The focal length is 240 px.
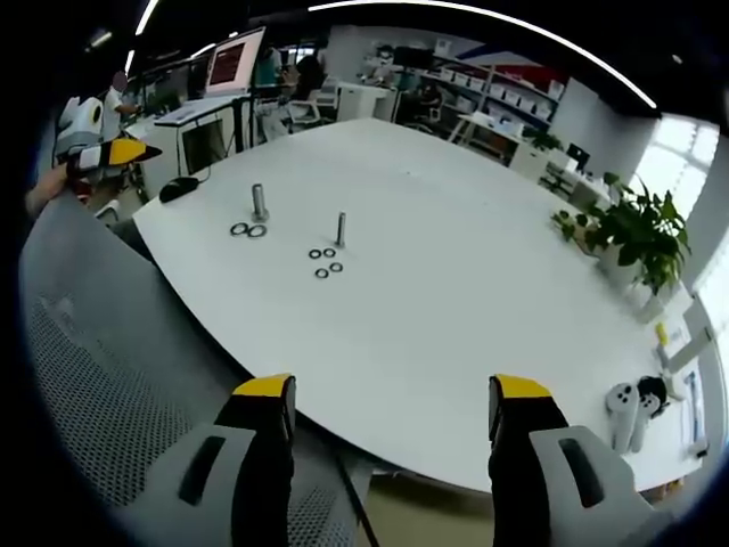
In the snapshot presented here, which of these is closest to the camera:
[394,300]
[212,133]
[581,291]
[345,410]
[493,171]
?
[345,410]

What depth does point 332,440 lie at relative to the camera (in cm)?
20.6

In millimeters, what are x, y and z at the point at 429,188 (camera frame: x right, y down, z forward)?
(129, -217, 589)

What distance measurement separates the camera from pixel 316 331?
0.273 meters

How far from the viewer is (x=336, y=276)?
0.336m

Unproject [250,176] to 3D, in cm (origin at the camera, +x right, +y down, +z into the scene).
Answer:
(-31.9, -23.7, 49.7)

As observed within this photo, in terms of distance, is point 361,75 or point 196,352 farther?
point 361,75

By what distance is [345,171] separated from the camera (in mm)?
574

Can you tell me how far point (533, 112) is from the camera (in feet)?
11.153

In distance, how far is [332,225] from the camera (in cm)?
41.2

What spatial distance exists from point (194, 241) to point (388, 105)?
13.939 ft

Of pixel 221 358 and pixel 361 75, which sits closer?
pixel 221 358

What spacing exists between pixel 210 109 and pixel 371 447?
0.833 meters

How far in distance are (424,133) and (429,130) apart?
367.3 cm

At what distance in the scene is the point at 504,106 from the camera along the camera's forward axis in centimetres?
371.6

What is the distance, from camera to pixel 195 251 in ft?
1.031

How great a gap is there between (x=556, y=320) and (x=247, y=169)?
78.0cm
